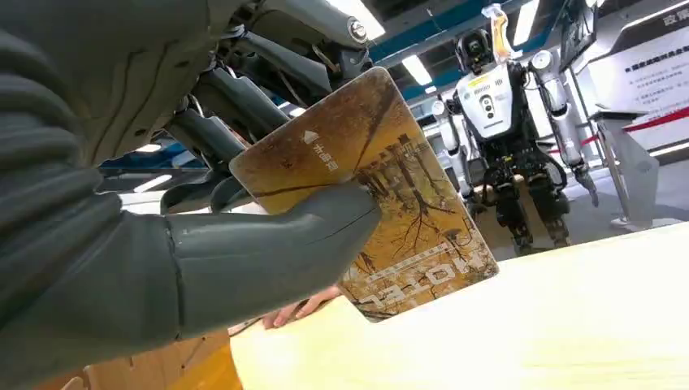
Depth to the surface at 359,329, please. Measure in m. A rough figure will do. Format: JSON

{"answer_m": 0.38}

